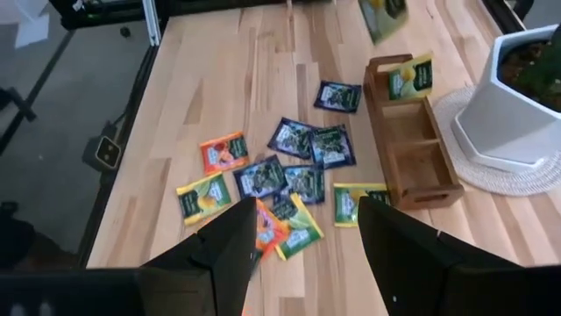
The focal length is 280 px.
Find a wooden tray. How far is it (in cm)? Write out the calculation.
Pixel: (406, 168)
Edge pixels: (376, 141), (436, 125)
Size in the image = sqrt((436 - 376)**2 + (141 - 125)**2) = 62 px
Physical size ~ 8.6 cm
Depth = focal length * physical size / size in the image = 280 * 8.6 / 62 = 38.8 cm
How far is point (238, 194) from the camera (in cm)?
43.7
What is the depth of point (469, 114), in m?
0.38
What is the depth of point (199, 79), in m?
0.58
